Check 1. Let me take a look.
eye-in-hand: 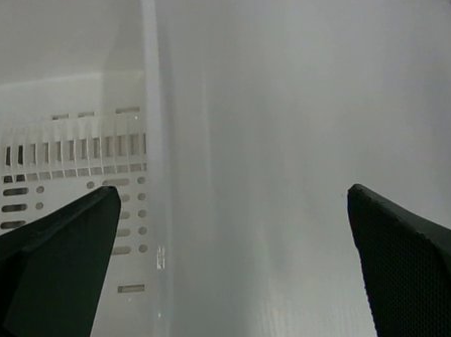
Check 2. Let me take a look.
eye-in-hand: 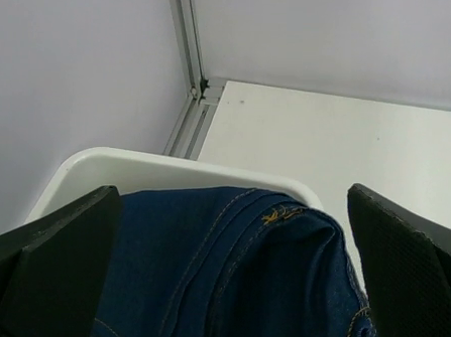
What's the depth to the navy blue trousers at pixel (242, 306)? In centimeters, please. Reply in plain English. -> Along the camera's viewing axis, the navy blue trousers at pixel (242, 306) are 30.0 centimetres out.
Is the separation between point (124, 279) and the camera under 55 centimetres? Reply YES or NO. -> YES.
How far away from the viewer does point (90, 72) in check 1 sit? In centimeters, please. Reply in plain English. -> Point (90, 72) in check 1 lies at roughly 46.2 centimetres from the camera.
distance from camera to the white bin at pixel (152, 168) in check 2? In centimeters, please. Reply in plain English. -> The estimated depth of the white bin at pixel (152, 168) in check 2 from the camera is 42.0 centimetres.
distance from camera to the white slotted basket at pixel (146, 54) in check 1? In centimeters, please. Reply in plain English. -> From where the picture was taken, the white slotted basket at pixel (146, 54) in check 1 is about 30.7 centimetres away.
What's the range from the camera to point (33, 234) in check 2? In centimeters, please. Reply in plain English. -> The depth of point (33, 234) in check 2 is 9.8 centimetres.
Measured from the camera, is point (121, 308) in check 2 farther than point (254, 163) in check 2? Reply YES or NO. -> NO.
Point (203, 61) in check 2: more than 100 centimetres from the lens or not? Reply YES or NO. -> NO.
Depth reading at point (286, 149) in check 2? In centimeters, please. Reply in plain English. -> The depth of point (286, 149) in check 2 is 61.9 centimetres.
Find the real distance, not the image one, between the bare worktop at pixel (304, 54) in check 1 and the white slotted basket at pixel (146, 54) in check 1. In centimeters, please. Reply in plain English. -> The Euclidean distance from the bare worktop at pixel (304, 54) in check 1 to the white slotted basket at pixel (146, 54) in check 1 measures 24.5 centimetres.
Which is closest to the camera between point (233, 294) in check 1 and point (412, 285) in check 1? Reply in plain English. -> Comparing point (233, 294) in check 1 and point (412, 285) in check 1, the smaller distance from the camera belongs to point (412, 285) in check 1.
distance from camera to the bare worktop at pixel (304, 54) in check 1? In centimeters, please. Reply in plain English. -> Judging by eye, the bare worktop at pixel (304, 54) in check 1 is 48.5 centimetres from the camera.
